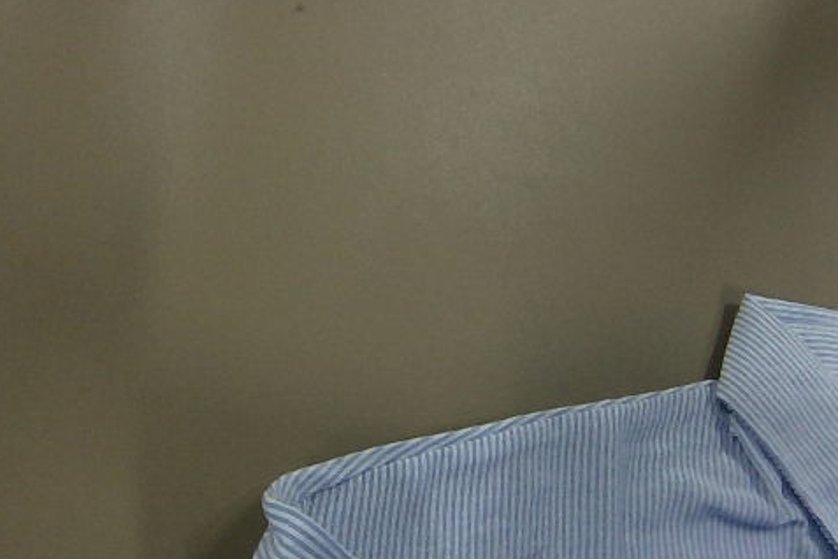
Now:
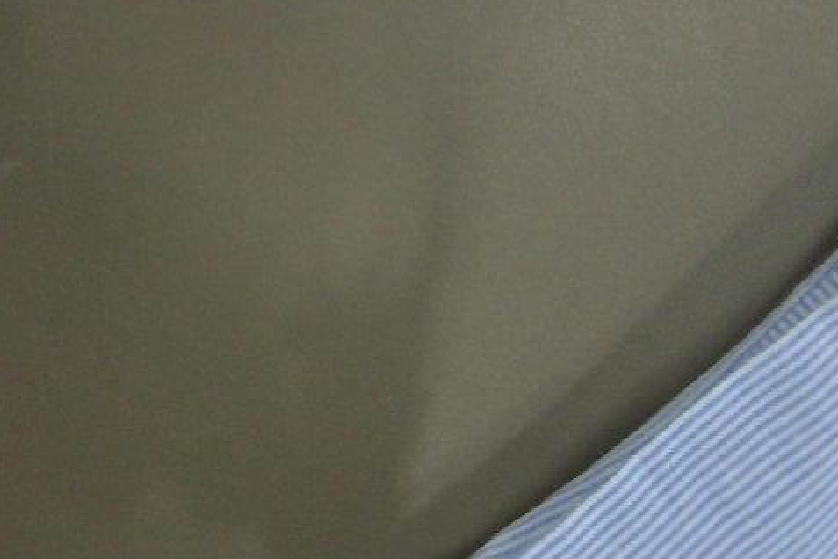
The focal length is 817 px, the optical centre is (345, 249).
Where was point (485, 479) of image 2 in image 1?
out of view
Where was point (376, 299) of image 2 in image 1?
out of view
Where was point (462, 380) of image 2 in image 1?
out of view
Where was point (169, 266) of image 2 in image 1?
out of view
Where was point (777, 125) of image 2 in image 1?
out of view
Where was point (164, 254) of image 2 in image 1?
out of view
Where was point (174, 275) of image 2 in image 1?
out of view
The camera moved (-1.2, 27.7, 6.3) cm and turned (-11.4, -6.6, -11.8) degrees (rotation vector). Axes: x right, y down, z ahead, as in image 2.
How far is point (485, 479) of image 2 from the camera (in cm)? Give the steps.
In image 1: out of view, so can't triangulate
Estimated depth ≈ 17.3 cm
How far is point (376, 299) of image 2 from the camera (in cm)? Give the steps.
In image 1: out of view, so can't triangulate
Estimated depth ≈ 17.2 cm
